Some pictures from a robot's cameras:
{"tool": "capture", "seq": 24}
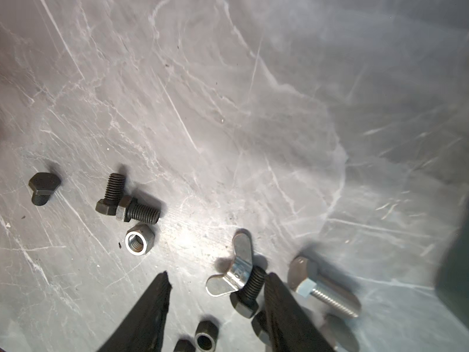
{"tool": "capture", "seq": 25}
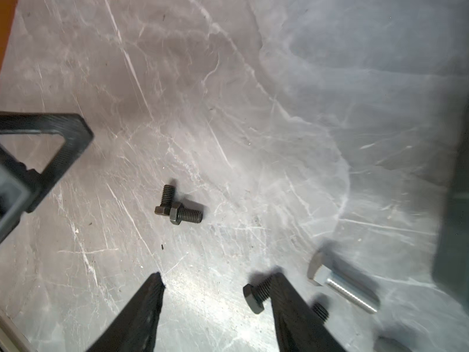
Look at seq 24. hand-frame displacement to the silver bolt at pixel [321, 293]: right by 7.7 cm, down by 4.9 cm, forward by 2.7 cm
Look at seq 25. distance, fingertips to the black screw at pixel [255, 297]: 10.8 cm
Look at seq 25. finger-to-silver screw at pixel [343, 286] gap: 12.5 cm
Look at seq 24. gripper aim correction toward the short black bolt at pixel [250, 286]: right by 2.9 cm, down by 6.3 cm
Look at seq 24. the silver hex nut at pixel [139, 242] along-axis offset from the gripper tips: 7.7 cm
